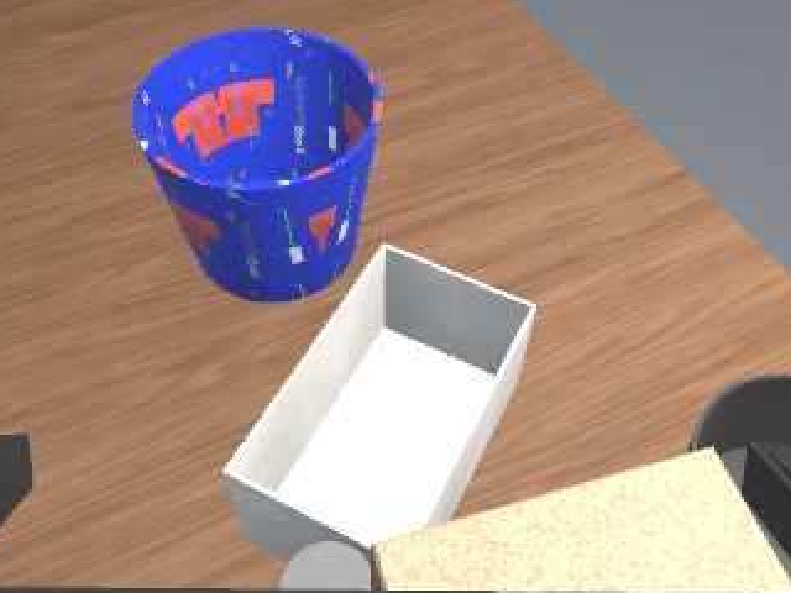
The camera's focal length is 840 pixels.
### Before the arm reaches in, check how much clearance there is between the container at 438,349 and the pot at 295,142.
31 mm

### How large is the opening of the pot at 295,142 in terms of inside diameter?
116 mm

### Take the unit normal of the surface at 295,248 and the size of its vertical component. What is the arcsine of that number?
8°

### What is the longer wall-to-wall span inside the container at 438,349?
131 mm

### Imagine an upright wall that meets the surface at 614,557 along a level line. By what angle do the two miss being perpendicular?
0°

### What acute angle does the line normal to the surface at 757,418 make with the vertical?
75°

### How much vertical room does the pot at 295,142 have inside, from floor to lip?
97 mm

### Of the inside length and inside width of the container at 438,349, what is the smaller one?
76 mm

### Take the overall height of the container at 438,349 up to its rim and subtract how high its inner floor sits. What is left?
68 mm

